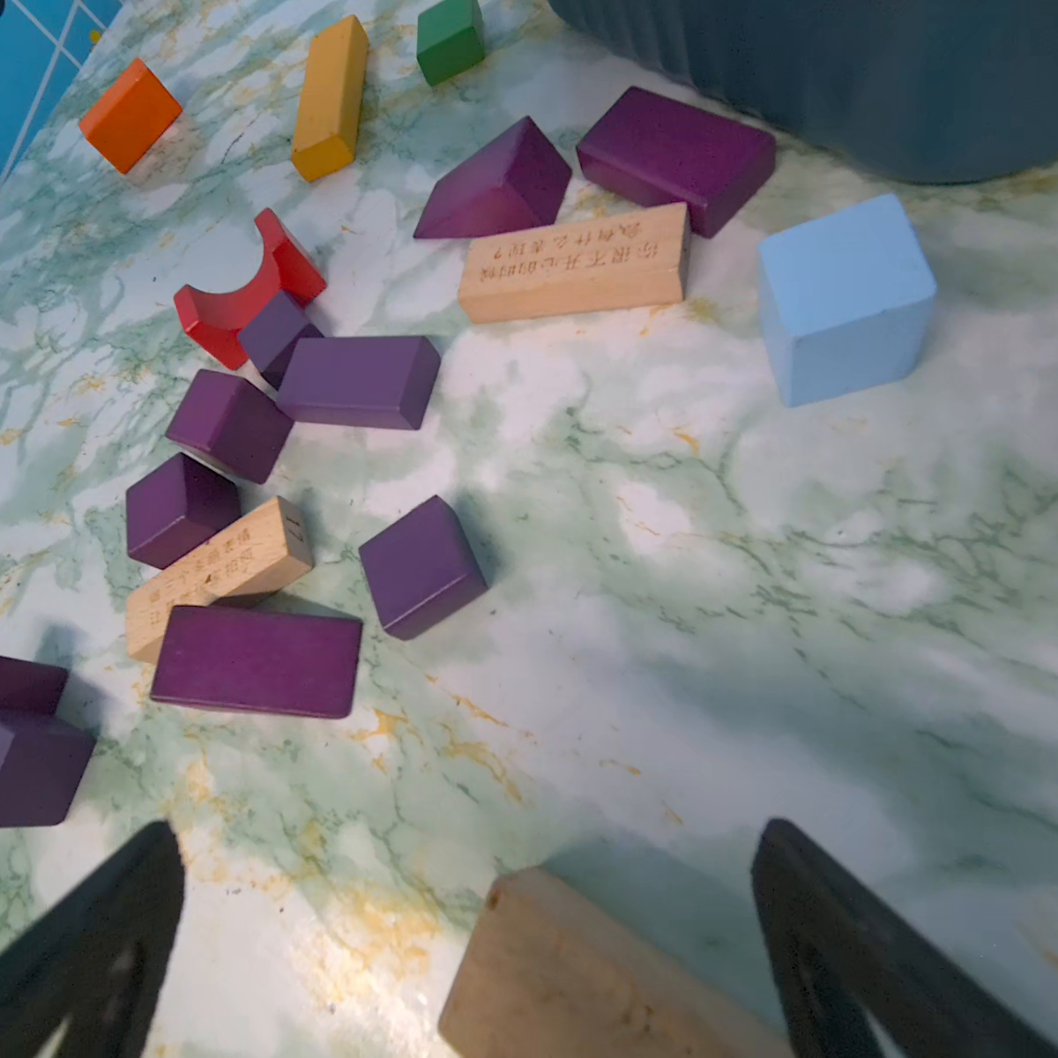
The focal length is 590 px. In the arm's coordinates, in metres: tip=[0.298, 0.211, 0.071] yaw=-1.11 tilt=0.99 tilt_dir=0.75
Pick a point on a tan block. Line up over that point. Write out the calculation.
Tan block: at (570, 972)
Going straight down, the gripper lands at: (552, 849)
Gap right in the picture ~ 0.010 m
Gap up in the picture ~ -0.018 m
Picture right, in the arm's axes = (cos(yaw), sin(yaw)) = (cos(-1.11), sin(-1.11)) = (0.445, -0.896)
Picture up, in the arm's axes = (-sin(yaw), cos(yaw)) = (0.896, 0.445)
Move = gap right * picture right + gap up * picture up = 0.010 * (0.445, -0.896) + (-0.018) * (0.896, 0.445) = (-0.012, -0.017) m
New position = tip + move = (0.298, 0.211) + (-0.012, -0.017) = (0.286, 0.194) m
Length of the move = sqrt((-0.012)**2 + (-0.017)**2) = 0.021 m
Already lined up (within 0.02 m)? 0.021 >= 0.02, so no
